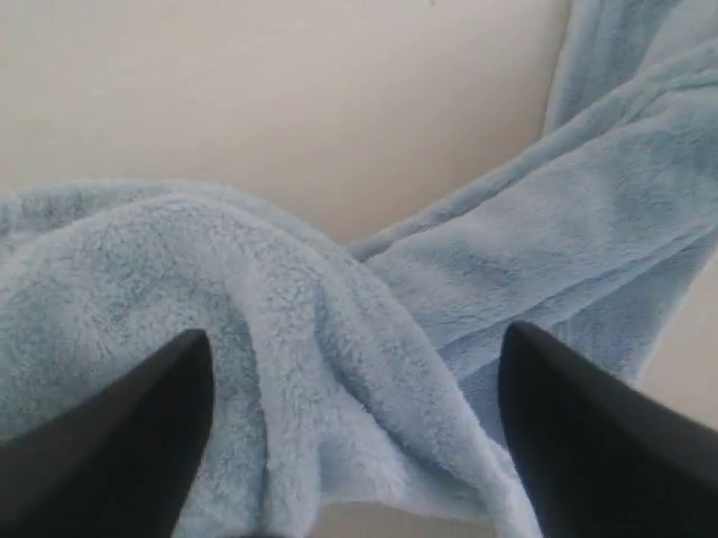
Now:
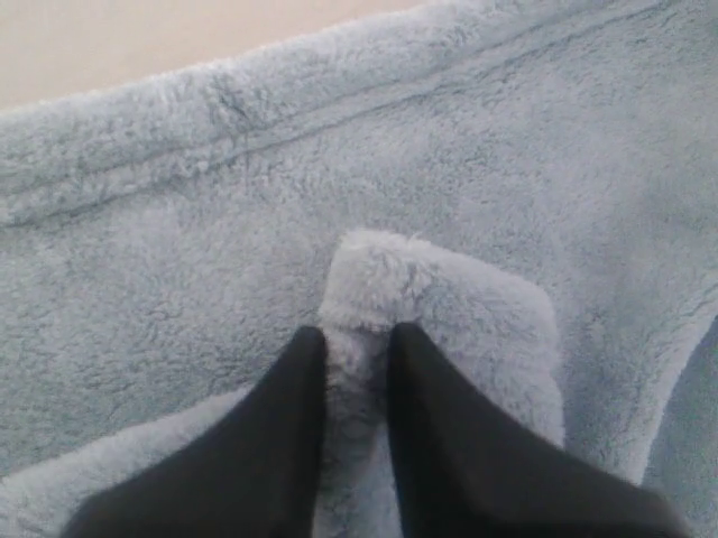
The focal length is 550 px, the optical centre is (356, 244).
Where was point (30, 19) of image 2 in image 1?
[193, 93]
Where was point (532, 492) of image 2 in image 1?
on the gripper
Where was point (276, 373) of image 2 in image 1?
on the gripper
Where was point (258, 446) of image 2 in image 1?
on the gripper
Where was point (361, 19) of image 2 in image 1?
[366, 119]
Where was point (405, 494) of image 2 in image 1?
on the gripper
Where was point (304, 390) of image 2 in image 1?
on the gripper
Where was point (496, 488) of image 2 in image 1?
on the gripper
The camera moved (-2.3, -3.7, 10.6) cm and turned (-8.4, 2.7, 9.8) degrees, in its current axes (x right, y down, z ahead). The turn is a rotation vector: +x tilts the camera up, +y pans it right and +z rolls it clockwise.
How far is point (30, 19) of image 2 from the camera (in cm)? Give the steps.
Same point in image 1: (193, 93)
Lens distortion: small
Without the rotation = (193, 93) rotated by (8.4, -2.7, -9.8) degrees = (123, 34)
Disparity in x = 123 - 30 = 93 px
Pixels from centre = 123 - 356 = -233 px
Depth = (focal length * move right - pixels from centre * move ahead) / disparity = (550 * (-2.3) - (-233) * 10.6) / 93 = (-1265 - (-2469.8)) / 93 = 1204.8 / 93 = 13.0 cm
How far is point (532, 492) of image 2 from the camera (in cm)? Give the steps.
Same point in image 1: it moves with the camera, so can't triangulate
Depth by eye ~ 5.7 cm
